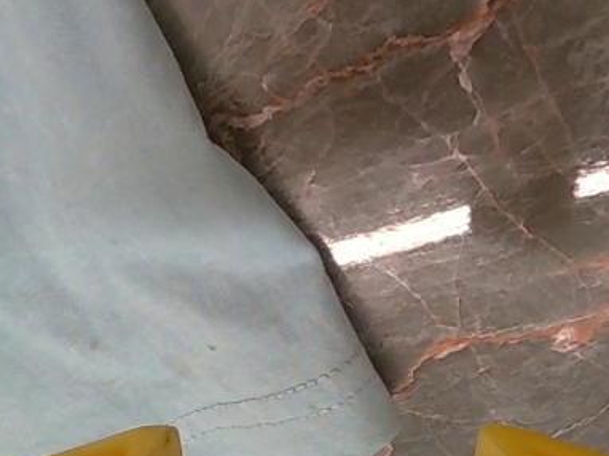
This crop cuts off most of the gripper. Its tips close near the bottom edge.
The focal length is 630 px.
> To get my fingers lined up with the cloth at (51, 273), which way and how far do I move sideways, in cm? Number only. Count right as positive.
-6.6
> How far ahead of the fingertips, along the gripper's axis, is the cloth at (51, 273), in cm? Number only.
6.0
